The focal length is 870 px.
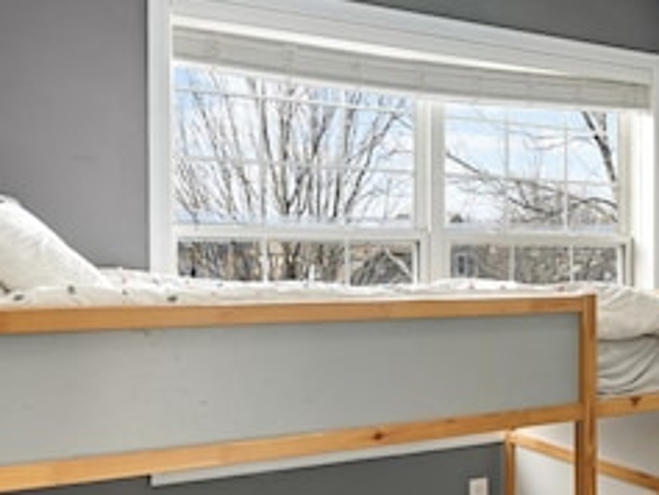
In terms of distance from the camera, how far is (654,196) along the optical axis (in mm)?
3457

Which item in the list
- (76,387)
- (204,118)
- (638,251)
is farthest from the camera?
(638,251)

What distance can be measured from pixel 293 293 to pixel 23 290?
50 centimetres

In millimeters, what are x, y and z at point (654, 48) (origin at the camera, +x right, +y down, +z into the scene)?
(1369, -846, 3481)

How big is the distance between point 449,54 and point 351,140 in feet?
1.53

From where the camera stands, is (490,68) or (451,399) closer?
(451,399)

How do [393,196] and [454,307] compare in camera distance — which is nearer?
[454,307]

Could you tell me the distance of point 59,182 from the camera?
2674 mm

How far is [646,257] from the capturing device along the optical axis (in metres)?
3.47

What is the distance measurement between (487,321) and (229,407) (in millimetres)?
586

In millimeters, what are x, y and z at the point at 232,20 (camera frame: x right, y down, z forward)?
(-278, -702, 2838)

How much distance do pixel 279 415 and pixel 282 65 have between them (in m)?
1.51

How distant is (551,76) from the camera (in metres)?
3.32

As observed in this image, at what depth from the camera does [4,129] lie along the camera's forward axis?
2.63 meters

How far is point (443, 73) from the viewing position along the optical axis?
3.15 m

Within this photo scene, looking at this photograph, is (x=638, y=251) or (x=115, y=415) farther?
(x=638, y=251)

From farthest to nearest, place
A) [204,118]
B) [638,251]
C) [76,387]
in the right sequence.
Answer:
[638,251] > [204,118] > [76,387]

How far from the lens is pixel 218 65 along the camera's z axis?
2.86 meters

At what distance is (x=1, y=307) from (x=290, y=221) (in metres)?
1.54

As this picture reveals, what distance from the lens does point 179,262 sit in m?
2.94

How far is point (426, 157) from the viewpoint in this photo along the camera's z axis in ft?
10.5

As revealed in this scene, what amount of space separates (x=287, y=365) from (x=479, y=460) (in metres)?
1.61

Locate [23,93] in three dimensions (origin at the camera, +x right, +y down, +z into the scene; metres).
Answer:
(-0.81, -0.42, 2.65)
